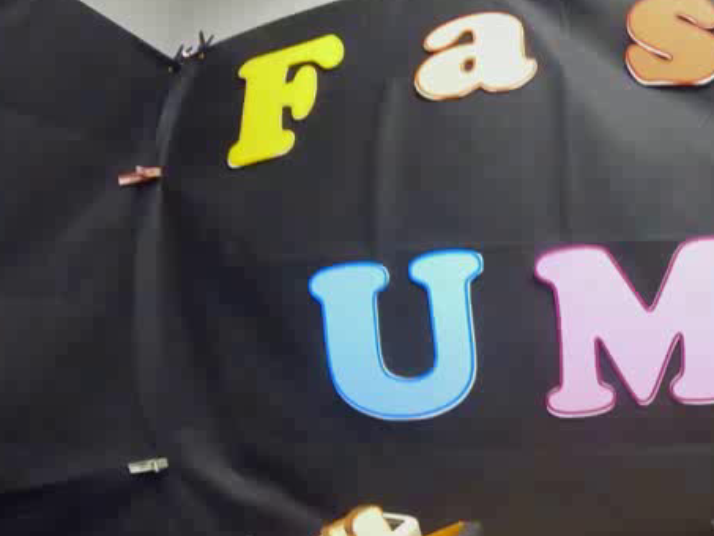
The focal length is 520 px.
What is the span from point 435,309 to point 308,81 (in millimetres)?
619

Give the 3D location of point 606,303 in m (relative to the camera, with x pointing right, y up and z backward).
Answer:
(0.386, -0.061, -0.737)

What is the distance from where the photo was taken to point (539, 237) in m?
0.796

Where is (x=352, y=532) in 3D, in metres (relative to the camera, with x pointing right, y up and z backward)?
(-0.043, -0.421, -0.665)

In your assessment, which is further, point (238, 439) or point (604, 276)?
point (238, 439)

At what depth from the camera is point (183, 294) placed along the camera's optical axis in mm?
1117

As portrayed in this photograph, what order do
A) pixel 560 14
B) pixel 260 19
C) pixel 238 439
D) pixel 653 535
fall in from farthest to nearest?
pixel 260 19, pixel 238 439, pixel 560 14, pixel 653 535

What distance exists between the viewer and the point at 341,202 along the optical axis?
0.960 m

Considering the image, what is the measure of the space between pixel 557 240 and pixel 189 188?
82.1 centimetres

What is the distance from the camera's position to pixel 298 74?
106.2 cm

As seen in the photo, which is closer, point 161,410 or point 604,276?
point 604,276

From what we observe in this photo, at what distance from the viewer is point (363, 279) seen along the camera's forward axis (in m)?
0.922

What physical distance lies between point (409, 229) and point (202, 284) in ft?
1.592

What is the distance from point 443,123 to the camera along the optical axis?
35.20 inches

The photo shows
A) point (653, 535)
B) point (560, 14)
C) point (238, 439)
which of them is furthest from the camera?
point (238, 439)

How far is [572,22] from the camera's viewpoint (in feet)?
2.714

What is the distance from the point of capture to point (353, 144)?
3.171 ft

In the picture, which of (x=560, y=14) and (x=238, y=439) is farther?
(x=238, y=439)

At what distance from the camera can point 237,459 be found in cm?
103.6

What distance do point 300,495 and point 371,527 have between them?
12.89 inches

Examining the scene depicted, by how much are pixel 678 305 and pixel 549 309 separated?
211 mm

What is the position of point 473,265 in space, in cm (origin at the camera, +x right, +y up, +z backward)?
(19.1, 0.4, -83.7)

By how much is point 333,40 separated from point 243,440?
95.6cm
